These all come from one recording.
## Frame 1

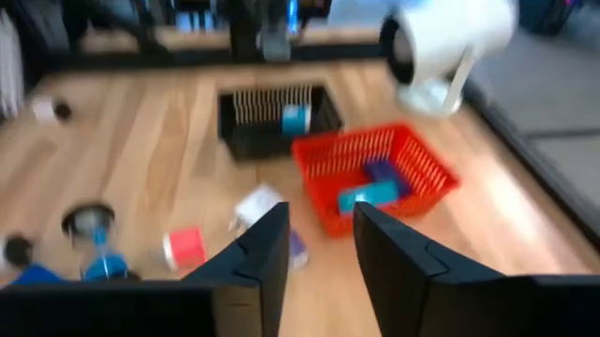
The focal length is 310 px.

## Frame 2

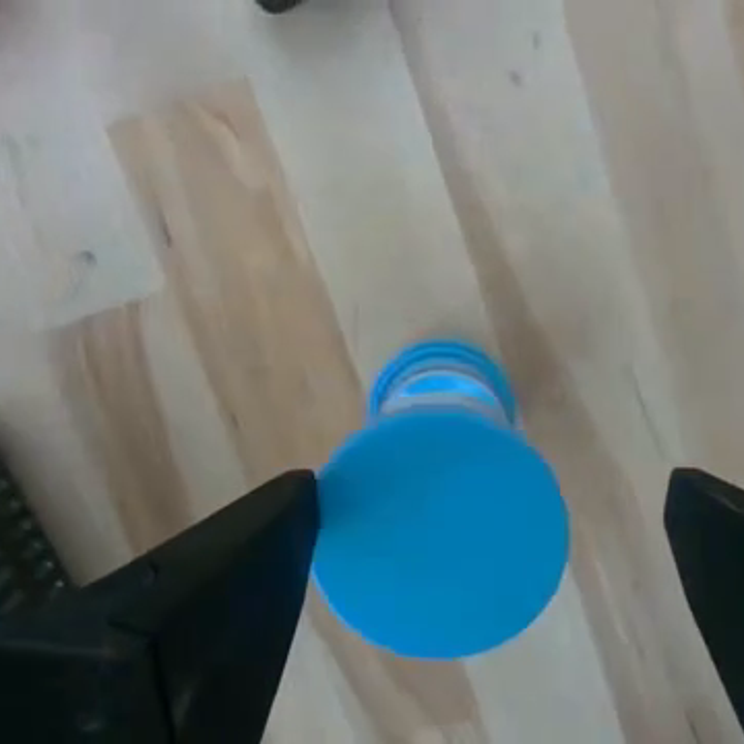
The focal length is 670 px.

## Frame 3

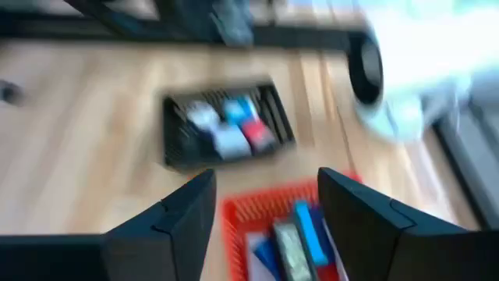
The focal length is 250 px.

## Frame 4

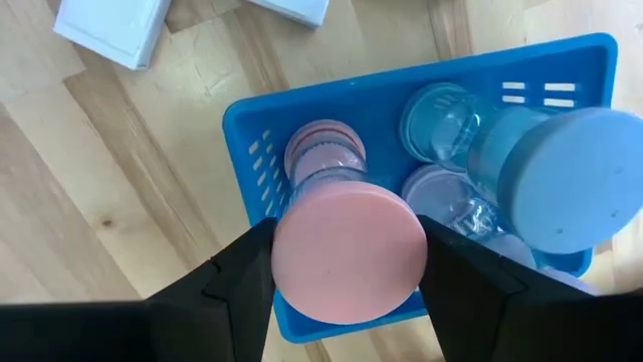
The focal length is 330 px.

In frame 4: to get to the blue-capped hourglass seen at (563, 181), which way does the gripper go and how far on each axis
right 2 inches, then up 1 inch, then back 0 inches
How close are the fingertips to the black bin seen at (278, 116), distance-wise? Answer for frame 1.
around 14 inches
